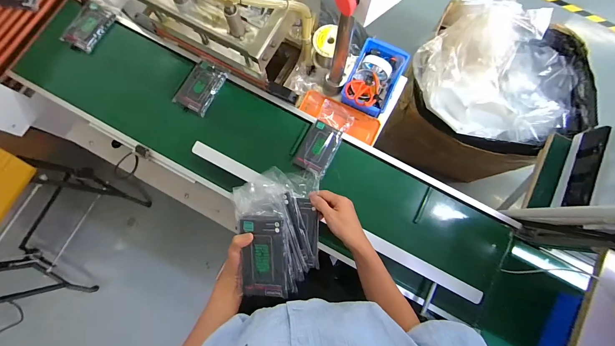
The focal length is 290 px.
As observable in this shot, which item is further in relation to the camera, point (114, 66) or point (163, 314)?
point (163, 314)

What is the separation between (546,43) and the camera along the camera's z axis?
3.365ft

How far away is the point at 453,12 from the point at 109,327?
196.4 cm

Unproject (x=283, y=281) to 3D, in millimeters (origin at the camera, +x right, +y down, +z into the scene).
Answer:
(-41, 185, 487)

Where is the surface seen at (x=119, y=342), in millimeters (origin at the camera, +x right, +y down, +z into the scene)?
(-867, 779, 1313)

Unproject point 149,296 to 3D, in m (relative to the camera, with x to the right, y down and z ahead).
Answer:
(-0.773, 0.604, 1.397)

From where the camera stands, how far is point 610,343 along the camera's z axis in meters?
0.51

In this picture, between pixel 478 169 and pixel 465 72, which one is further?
pixel 478 169

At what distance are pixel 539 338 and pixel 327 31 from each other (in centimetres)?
91.1

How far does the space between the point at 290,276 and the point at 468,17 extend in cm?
102.5

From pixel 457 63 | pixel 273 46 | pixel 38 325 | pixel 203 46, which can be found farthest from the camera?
pixel 38 325

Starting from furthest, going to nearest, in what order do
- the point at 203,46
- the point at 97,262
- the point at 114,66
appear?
the point at 97,262, the point at 114,66, the point at 203,46

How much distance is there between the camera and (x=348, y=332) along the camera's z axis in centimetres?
35.0

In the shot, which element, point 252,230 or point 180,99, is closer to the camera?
point 252,230

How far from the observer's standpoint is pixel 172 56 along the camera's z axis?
78.9 cm

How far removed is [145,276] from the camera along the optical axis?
4.636ft

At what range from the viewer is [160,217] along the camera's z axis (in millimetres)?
1444

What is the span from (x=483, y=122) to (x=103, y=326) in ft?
5.96

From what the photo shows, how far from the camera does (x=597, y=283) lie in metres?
0.53

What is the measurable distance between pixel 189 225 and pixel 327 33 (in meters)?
1.15

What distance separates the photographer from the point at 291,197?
542 millimetres

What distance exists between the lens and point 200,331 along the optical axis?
47.7 cm

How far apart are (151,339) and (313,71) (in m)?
1.41
